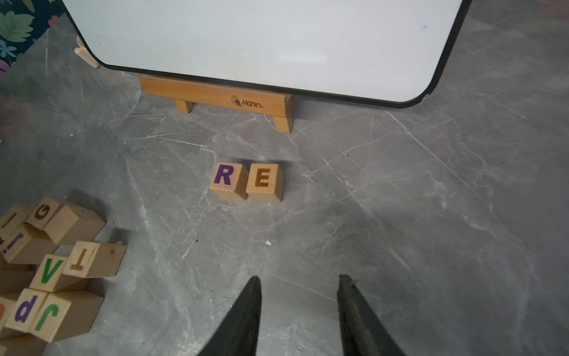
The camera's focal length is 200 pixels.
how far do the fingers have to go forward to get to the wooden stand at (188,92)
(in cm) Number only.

17

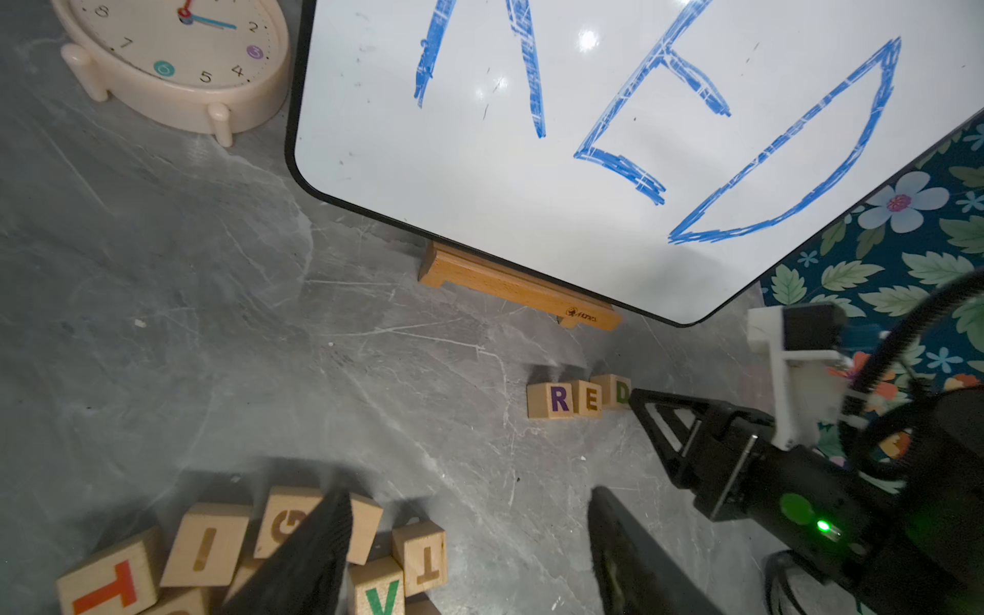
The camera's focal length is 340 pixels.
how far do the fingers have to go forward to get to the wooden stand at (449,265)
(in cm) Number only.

17

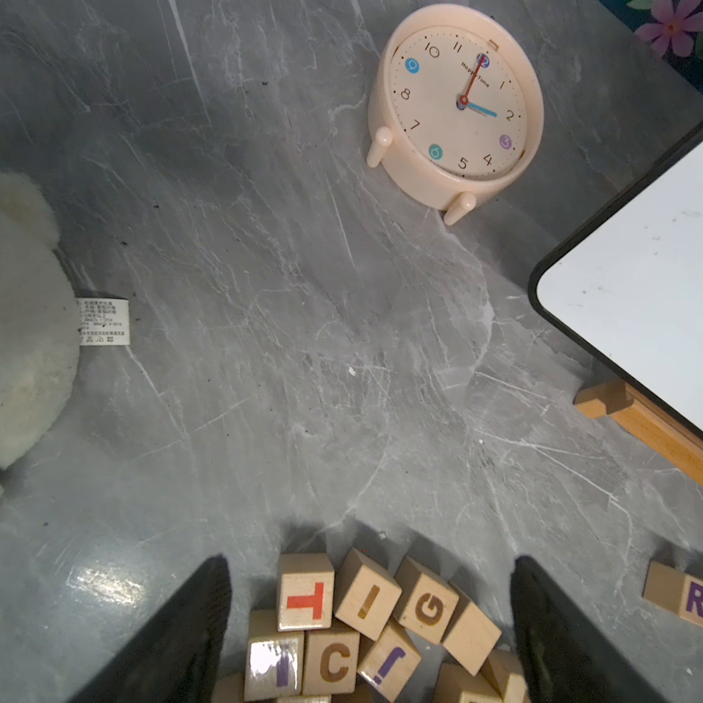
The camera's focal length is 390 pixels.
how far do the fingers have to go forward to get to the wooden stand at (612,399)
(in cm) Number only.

17

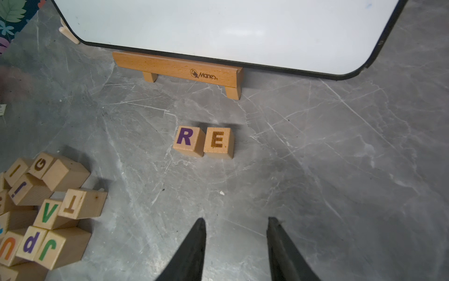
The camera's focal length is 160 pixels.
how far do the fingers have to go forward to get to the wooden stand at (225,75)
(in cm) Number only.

13

